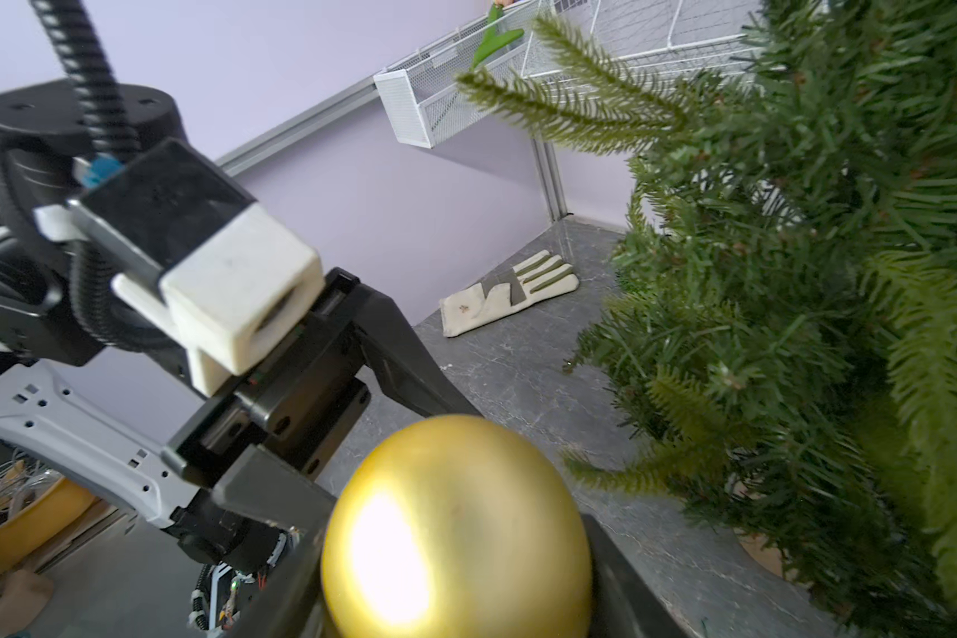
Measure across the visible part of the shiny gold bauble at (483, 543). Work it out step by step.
True size ≈ 5.1 cm
Opposite edges: (324, 543), (587, 543)
Apparent size = 587 - 324 = 263 px
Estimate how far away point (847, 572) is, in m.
0.142
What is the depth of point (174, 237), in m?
0.080
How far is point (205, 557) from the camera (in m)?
0.409
